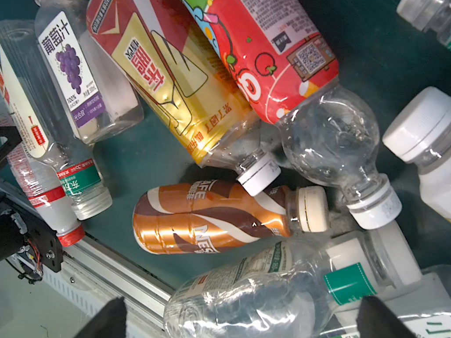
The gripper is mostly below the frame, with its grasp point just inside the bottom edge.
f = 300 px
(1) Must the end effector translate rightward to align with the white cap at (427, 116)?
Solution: yes
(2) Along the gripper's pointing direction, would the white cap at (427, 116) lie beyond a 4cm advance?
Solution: yes
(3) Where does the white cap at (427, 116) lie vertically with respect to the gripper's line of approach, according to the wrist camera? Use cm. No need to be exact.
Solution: up: 3
